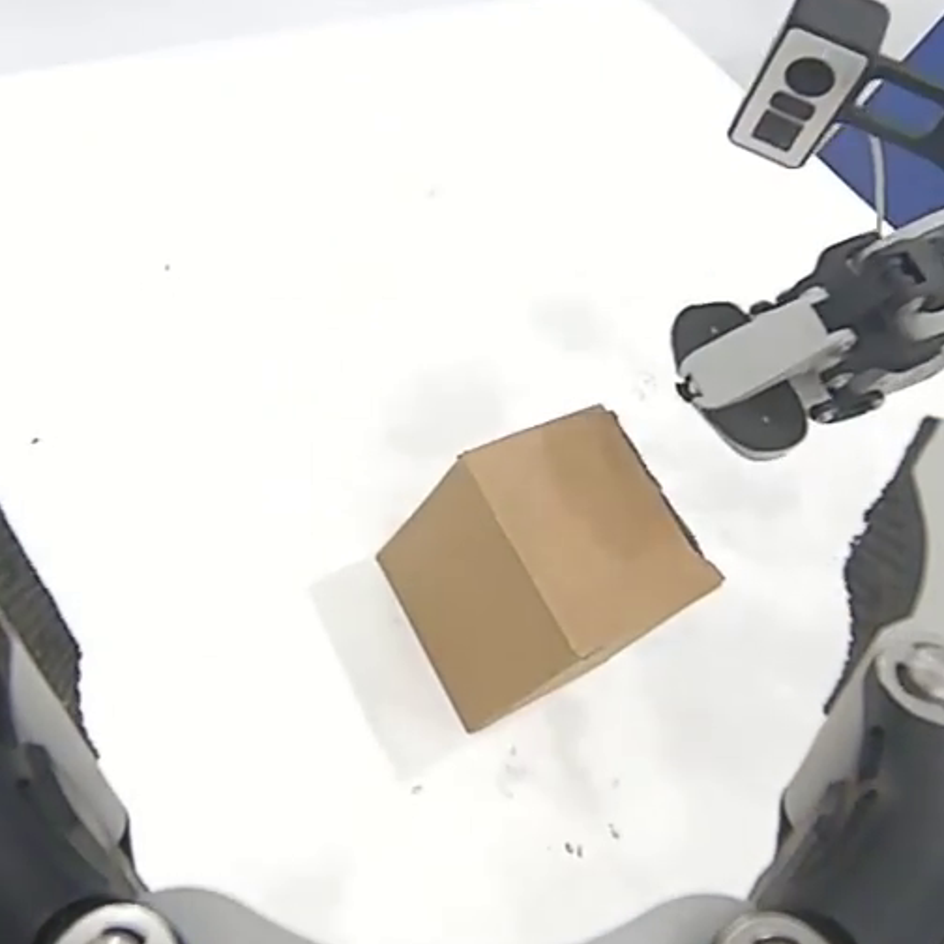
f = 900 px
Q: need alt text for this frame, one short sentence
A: A brown cardboard box sits on a white surface between gripper fingers, with another robot arm at the right.
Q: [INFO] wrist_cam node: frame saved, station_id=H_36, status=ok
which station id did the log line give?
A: Station H_36
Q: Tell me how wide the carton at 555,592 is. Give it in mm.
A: 112 millimetres
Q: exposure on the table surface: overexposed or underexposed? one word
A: Overexposed
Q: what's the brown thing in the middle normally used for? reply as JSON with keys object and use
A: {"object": "cardboard box", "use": "packing, storing or shipping items"}
